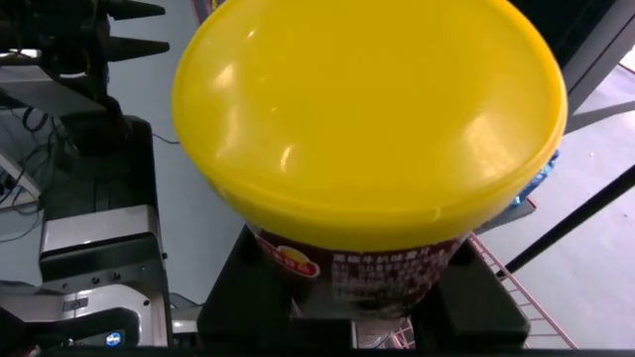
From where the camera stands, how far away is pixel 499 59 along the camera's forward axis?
0.177 feet

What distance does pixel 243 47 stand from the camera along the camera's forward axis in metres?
0.058

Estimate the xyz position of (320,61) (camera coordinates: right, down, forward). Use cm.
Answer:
(0.1, -2.0, 5.6)

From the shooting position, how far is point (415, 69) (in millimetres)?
54

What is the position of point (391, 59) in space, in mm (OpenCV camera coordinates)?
(13, -20, 55)

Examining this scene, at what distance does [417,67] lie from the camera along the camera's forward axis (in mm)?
54

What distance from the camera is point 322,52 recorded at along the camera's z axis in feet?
0.184

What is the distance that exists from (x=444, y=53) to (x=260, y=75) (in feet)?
0.103

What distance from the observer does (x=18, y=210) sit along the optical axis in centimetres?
143.6

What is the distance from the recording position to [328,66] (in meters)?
0.055

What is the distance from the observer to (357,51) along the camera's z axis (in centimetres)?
5.6

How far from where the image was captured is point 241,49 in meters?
0.058

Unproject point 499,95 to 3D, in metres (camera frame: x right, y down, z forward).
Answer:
(0.029, -0.014, 0.052)
